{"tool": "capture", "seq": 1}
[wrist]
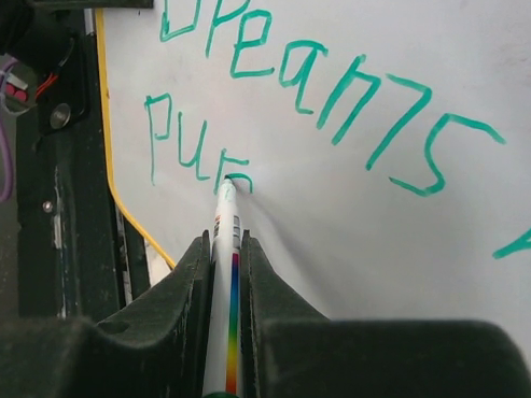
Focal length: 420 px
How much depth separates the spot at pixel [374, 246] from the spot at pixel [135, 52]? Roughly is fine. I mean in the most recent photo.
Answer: Approx. 2 in.
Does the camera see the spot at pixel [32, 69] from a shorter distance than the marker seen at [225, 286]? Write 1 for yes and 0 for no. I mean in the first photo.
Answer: 0
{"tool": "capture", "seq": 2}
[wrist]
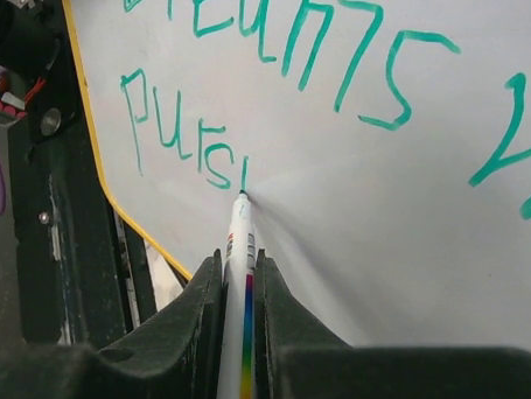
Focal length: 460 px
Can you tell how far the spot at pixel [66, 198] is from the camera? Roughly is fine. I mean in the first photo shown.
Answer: Approx. 17 in.
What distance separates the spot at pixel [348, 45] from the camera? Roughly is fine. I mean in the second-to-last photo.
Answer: Approx. 5 in.
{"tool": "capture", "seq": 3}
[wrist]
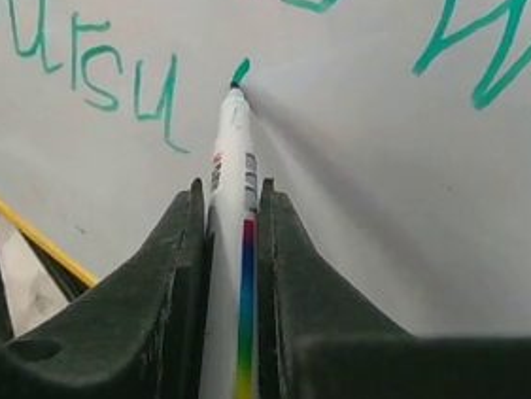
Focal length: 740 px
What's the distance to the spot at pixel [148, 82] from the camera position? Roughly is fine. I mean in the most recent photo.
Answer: Approx. 9 in.
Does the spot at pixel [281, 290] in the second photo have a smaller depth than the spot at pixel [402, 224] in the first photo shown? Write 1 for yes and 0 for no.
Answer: 1
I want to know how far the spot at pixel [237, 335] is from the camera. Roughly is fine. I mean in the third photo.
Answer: Approx. 4 in.
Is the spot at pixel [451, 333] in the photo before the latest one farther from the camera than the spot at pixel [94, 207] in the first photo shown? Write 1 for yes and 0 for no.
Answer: 0
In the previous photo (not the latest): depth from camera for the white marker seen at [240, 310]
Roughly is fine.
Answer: Approx. 5 in.
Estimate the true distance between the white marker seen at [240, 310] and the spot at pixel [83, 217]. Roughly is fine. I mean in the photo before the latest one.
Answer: Approx. 14 in.
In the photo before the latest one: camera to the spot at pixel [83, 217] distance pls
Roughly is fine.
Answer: Approx. 17 in.
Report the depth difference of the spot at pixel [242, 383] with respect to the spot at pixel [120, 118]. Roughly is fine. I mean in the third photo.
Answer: Approx. -6 in.
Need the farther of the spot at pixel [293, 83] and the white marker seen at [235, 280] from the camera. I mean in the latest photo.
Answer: The spot at pixel [293, 83].
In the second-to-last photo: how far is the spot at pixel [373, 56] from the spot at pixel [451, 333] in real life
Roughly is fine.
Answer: Approx. 4 in.
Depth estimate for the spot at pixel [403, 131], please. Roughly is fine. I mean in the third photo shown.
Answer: Approx. 7 in.
